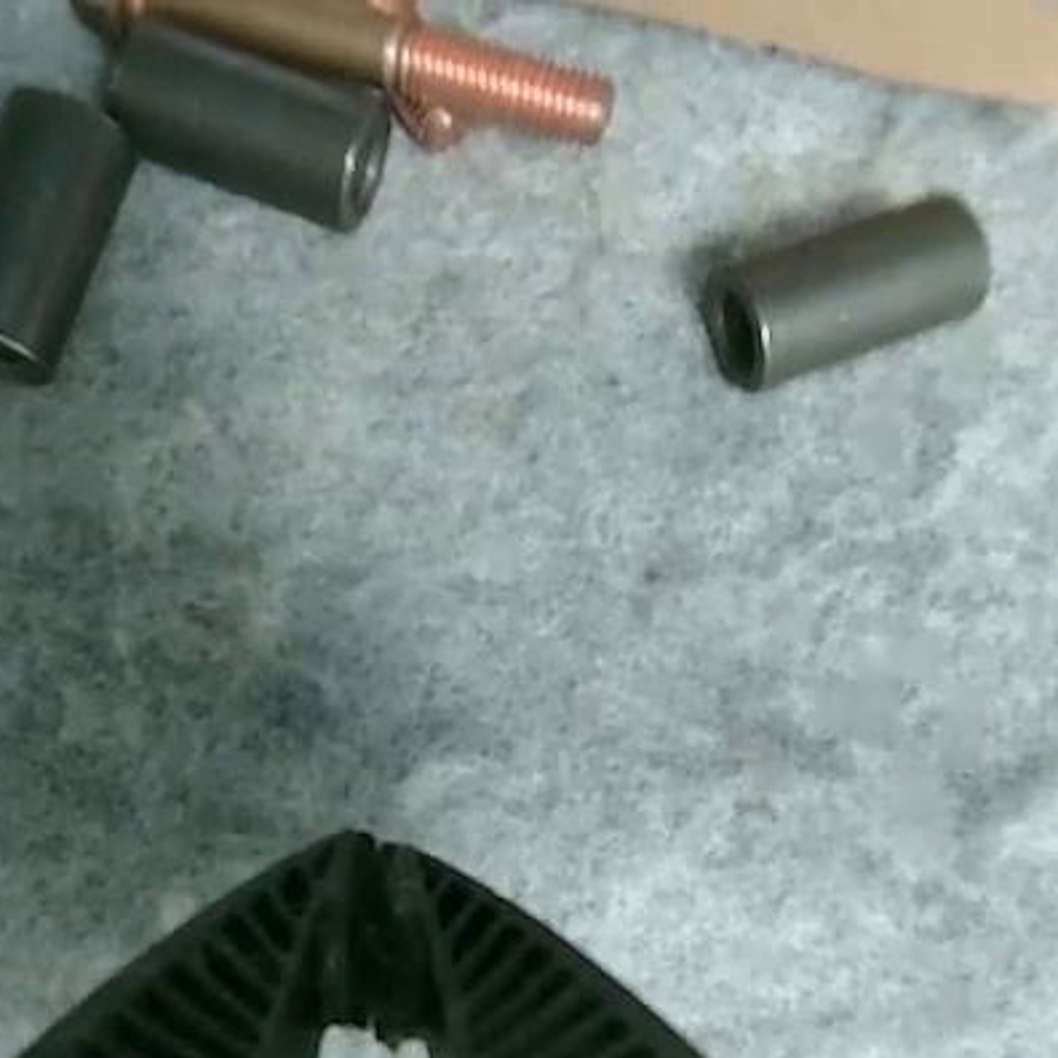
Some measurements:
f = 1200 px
Query: Find the true width of the grey sleeve located at 845,292. (Unit: cm) Digits only.
Result: 1.8
Query: Estimate the distance that separates the black sleeve located at 25,239 and the grey sleeve located at 845,292. (Unit: cm) Digits only.
Result: 10.5
